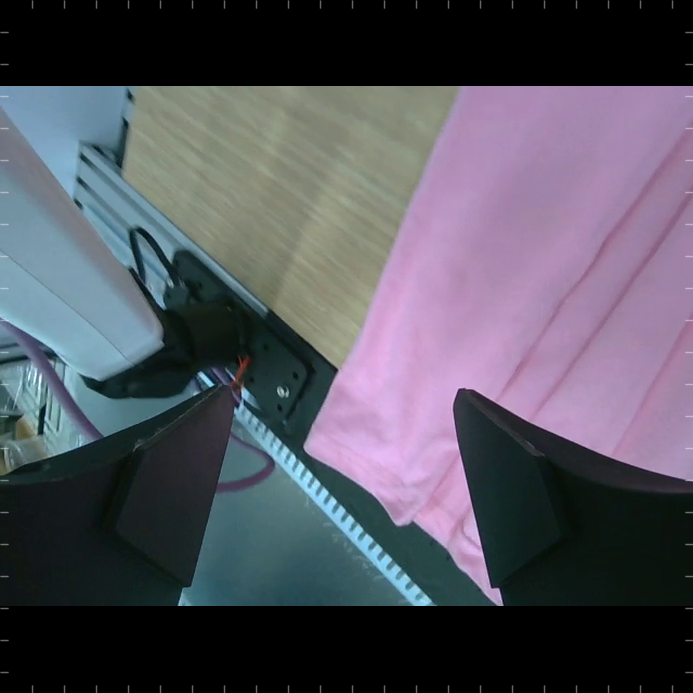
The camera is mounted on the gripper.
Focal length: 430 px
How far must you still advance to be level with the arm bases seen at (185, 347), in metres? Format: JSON {"answer_m": 0.127}
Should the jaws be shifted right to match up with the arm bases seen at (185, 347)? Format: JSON {"answer": false}
